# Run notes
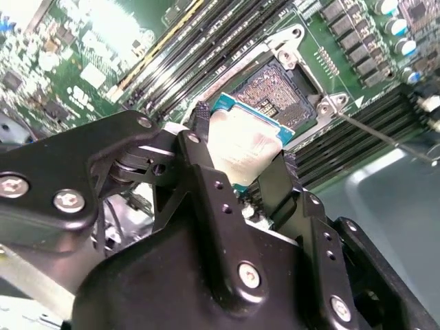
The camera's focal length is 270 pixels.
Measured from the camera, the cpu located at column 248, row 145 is 15 cm away.
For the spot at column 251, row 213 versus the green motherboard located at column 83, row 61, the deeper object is the spot at column 251, row 213.
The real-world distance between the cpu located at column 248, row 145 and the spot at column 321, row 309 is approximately 9 cm.
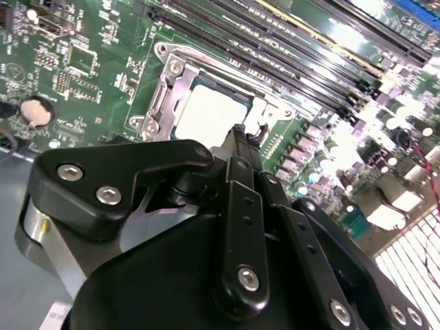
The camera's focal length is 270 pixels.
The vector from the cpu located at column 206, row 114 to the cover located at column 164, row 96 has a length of 3 cm.
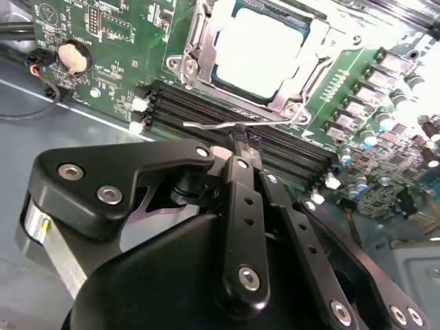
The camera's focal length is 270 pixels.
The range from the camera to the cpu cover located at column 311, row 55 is 15 cm.
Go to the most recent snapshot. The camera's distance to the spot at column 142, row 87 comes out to 18 cm.
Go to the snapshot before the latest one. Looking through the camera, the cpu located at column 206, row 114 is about 19 cm away.
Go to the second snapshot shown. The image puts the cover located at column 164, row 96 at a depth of 18 cm.
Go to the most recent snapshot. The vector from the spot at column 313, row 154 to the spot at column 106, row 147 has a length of 16 cm.
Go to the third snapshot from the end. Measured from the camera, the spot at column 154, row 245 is 7 cm away.
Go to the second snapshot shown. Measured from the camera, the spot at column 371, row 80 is 17 cm away.
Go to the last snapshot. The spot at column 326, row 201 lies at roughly 23 cm from the camera.
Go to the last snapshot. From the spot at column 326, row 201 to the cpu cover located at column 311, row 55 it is 13 cm.
